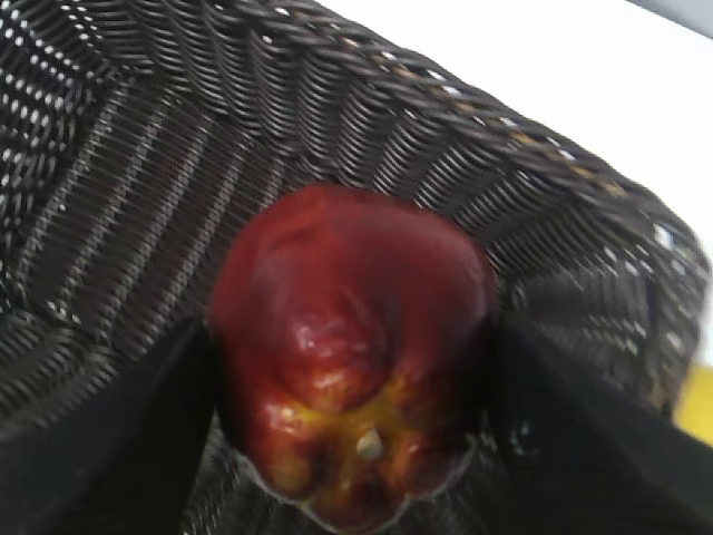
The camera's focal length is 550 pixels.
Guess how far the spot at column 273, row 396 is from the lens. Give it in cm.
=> about 9.5 cm
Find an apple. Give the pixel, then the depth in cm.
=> column 351, row 357, 8.9 cm
